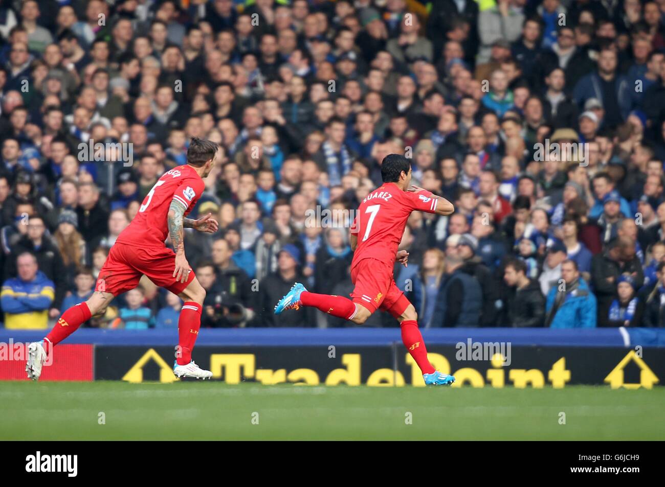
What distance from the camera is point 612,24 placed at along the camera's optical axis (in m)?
16.2

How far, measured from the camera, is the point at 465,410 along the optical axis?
936 cm

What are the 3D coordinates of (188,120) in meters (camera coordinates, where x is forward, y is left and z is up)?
(15.01, 1.88, 1.61)

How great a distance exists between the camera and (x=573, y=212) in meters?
13.7

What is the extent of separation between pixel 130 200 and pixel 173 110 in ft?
5.85

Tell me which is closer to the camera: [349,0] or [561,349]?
[561,349]

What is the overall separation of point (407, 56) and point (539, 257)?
419cm

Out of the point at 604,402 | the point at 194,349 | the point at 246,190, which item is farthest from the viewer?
the point at 246,190

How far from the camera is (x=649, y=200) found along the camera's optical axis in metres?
14.1

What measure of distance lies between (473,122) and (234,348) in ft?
16.6

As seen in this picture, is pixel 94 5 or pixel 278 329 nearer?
pixel 278 329

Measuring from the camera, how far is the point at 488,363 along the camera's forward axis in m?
12.0

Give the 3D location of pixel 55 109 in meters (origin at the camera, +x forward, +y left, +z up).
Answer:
(15.11, 3.63, 1.77)

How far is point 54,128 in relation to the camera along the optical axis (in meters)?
15.0

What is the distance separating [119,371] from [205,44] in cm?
583

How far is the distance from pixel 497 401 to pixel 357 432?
2047 mm

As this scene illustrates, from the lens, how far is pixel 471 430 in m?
8.44

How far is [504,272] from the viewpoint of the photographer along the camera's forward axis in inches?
508

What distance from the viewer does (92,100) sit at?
15.3 metres

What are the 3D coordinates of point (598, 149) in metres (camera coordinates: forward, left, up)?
(14.74, -3.41, 1.20)

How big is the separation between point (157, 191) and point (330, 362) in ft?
10.3

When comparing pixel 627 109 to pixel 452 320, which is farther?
pixel 627 109

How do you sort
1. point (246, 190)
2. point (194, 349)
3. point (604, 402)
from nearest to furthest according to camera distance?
point (604, 402), point (194, 349), point (246, 190)
